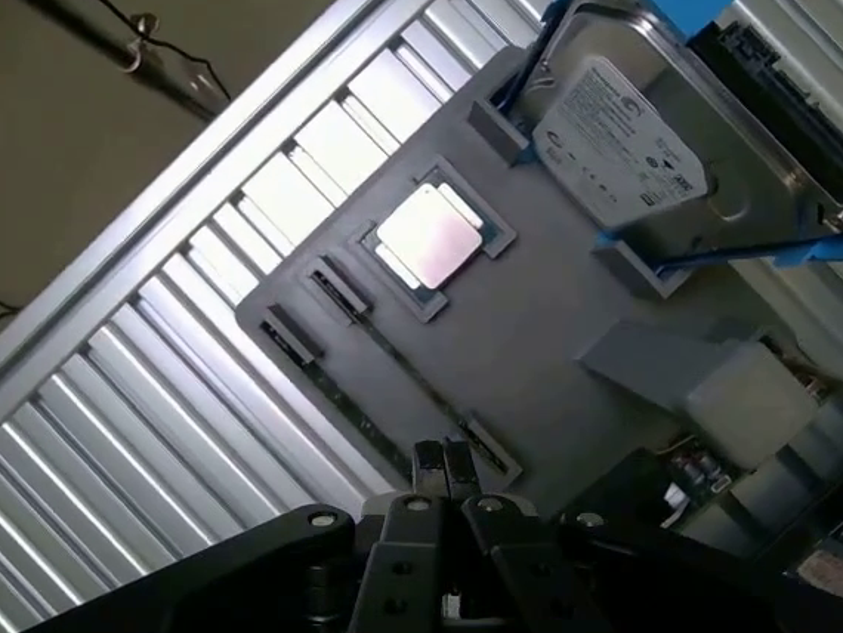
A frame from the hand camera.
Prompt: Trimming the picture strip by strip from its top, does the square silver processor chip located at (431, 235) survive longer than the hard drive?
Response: yes

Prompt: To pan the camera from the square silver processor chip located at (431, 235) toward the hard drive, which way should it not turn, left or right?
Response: left

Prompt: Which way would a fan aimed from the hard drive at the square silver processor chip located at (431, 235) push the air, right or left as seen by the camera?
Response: left

